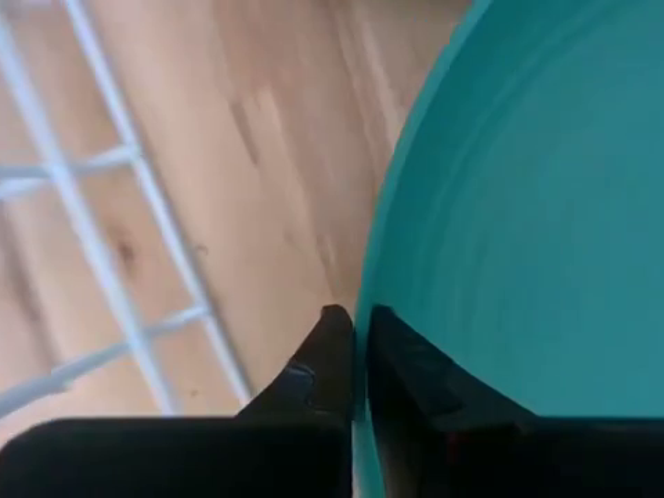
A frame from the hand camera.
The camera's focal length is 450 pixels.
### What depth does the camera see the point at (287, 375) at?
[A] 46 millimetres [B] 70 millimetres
[B]

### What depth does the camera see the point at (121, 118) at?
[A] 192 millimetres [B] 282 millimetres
[A]

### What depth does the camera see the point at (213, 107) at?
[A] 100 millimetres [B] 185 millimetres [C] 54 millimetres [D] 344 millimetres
[B]

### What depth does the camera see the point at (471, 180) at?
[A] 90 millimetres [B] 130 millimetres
[B]

